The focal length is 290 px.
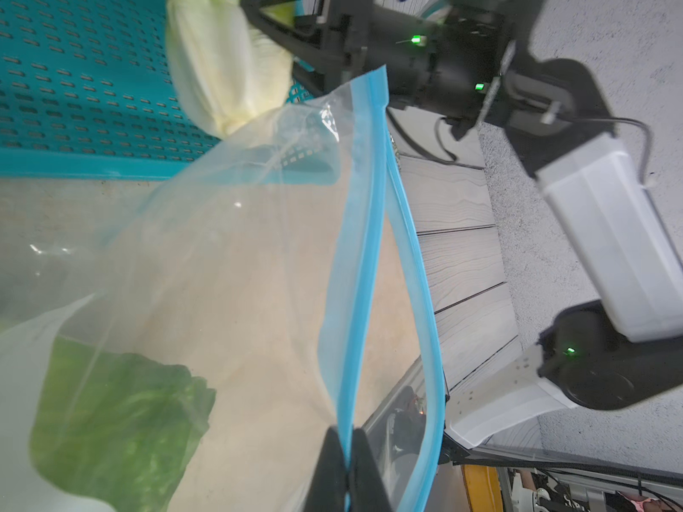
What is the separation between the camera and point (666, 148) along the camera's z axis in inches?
20.09

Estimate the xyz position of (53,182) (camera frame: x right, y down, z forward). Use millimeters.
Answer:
(-235, -56, 233)

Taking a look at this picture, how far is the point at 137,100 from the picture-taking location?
0.294m

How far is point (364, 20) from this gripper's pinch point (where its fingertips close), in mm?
225

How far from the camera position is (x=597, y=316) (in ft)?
0.960

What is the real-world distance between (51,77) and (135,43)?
0.300ft

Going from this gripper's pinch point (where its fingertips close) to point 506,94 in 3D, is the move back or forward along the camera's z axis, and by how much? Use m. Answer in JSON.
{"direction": "forward", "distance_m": 0.108}

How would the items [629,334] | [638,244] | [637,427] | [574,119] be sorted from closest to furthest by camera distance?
[574,119] → [638,244] → [629,334] → [637,427]

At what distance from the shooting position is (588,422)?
0.646 m

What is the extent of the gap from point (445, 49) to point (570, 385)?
0.316 m

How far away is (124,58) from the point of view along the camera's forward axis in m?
0.292

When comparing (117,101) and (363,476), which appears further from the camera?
(117,101)

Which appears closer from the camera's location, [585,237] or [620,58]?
[585,237]

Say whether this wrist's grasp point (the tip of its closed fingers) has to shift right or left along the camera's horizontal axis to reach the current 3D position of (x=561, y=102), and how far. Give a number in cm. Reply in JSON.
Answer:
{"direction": "right", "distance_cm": 14.3}

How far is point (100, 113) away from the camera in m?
0.267

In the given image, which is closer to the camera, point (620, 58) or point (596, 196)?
point (596, 196)

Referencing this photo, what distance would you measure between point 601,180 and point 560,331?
174mm

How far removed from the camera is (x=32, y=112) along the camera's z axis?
0.755ft

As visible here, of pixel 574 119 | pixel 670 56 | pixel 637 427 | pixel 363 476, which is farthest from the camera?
pixel 637 427

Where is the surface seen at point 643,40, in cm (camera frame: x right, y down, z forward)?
(50.4, -33.8, 50.8)

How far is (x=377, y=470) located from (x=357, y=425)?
473 mm

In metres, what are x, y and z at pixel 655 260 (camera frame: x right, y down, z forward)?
(0.239, 0.003, 0.223)

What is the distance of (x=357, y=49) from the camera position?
20.2 centimetres

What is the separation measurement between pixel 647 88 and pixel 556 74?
1.722 feet

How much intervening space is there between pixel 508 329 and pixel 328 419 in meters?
0.553

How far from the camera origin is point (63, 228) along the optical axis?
233 millimetres

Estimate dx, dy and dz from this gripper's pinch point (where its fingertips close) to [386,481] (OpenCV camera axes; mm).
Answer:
(79, 315, 393)
